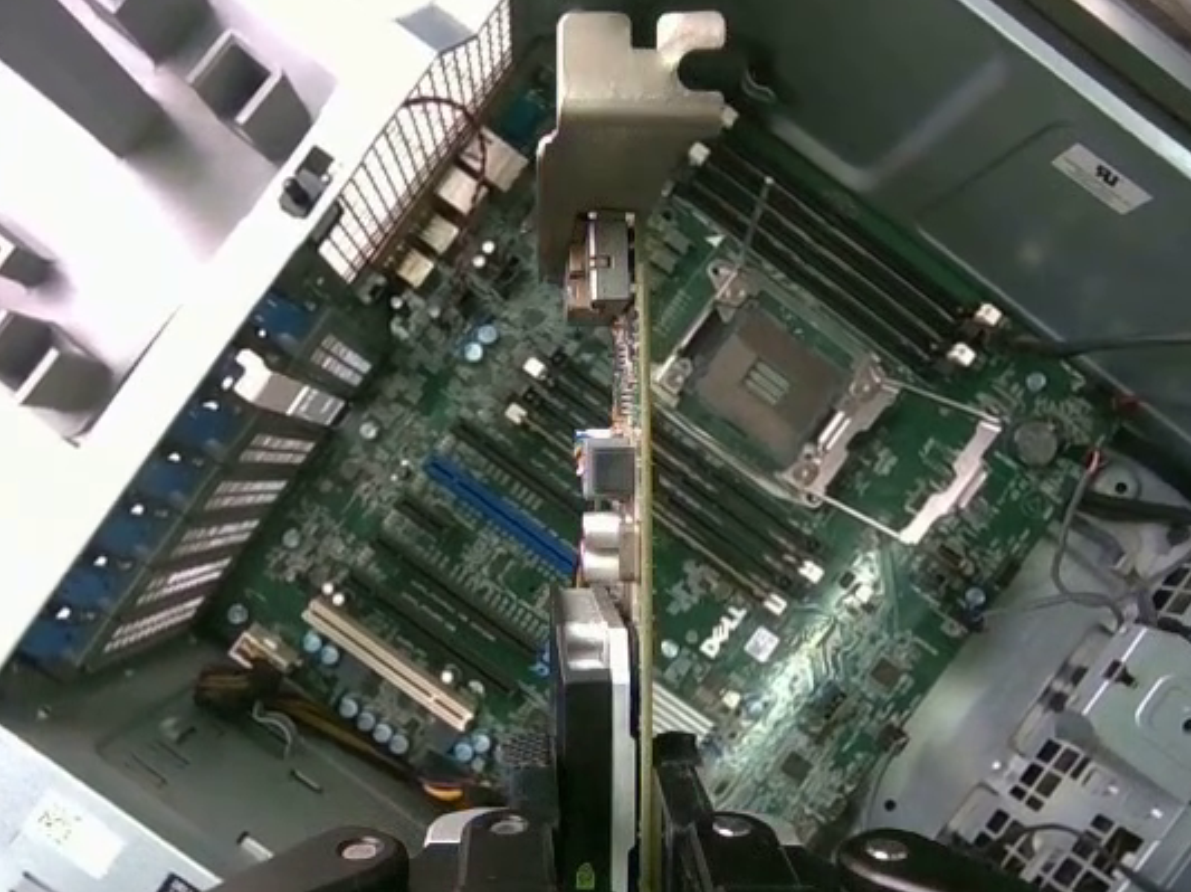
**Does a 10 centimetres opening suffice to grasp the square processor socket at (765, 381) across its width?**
Yes

